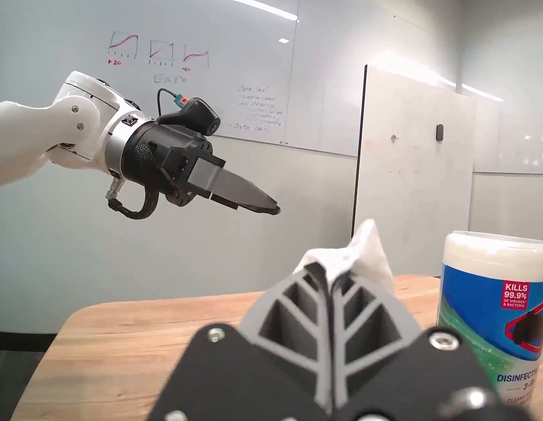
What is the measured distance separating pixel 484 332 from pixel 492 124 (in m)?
2.913

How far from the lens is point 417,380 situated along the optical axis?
6.0cm

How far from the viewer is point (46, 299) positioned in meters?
1.678

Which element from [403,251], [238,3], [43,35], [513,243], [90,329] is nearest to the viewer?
[513,243]

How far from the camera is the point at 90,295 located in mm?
1756

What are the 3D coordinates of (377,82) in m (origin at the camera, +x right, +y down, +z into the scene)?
(0.682, -0.843, 1.999)

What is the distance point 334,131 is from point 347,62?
1.730ft

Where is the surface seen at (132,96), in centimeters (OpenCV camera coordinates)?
(-74.4, -59.2, 171.7)

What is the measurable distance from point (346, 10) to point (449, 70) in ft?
4.075

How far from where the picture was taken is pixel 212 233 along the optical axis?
1.971 metres

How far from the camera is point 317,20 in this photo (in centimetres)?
207.2

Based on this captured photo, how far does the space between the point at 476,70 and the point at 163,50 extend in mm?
2654

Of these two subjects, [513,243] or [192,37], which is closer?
[513,243]

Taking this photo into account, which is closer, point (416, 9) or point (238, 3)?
point (238, 3)

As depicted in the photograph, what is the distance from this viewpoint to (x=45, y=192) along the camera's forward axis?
1.625 meters

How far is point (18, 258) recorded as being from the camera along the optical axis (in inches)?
63.23

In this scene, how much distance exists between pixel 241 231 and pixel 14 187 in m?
1.202

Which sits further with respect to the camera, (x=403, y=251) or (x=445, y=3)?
(x=445, y=3)

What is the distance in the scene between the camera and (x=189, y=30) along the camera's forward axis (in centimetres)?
177.5

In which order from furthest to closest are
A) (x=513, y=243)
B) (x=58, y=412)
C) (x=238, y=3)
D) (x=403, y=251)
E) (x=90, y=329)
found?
(x=403, y=251)
(x=238, y=3)
(x=90, y=329)
(x=58, y=412)
(x=513, y=243)

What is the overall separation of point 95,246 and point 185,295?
54.8 centimetres

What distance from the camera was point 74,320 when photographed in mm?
543

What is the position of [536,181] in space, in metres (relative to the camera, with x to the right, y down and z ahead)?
(2.013, -0.199, 2.104)
